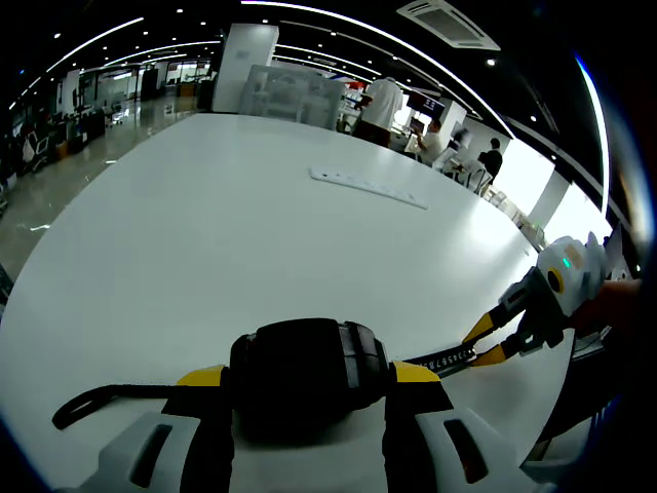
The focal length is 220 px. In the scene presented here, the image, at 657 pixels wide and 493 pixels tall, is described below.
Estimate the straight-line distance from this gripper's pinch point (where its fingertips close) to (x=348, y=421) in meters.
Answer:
0.07

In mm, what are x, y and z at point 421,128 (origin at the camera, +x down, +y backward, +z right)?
(-2301, -3029, 1866)

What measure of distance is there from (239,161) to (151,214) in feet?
0.67

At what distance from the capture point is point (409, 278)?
26.5 cm

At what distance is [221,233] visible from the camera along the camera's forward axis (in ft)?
0.74

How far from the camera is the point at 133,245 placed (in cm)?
17.6

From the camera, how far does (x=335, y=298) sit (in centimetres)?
21.1

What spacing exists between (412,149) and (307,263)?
154.47 inches

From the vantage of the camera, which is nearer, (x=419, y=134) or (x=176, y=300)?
(x=176, y=300)

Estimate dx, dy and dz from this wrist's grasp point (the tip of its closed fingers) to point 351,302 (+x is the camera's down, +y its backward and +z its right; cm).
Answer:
(-1.5, -9.7, 3.2)

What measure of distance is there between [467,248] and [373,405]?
418 mm

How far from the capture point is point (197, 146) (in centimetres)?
38.2

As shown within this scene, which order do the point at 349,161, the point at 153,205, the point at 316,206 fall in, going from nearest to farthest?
the point at 153,205 < the point at 316,206 < the point at 349,161

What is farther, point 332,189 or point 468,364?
point 332,189

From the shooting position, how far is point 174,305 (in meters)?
0.15

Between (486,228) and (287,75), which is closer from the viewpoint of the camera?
(486,228)

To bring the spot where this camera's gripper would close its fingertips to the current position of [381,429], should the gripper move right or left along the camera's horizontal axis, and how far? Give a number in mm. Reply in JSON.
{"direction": "right", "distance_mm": 48}

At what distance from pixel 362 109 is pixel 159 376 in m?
3.28

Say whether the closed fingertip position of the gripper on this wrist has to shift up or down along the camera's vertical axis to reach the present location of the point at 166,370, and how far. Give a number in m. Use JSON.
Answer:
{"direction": "down", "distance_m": 0.023}

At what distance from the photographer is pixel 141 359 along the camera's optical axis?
11.3cm

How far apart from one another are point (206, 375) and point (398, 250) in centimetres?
28.8

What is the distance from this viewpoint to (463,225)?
0.50 metres

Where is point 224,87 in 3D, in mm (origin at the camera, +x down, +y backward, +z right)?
(-3886, -3492, -2079)

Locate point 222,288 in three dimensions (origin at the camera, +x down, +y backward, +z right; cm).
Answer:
(2.6, -18.2, -8.4)

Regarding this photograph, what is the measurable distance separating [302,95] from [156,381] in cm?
110.6

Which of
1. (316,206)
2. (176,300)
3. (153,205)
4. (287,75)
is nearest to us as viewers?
(176,300)

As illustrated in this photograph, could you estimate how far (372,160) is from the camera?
0.61m
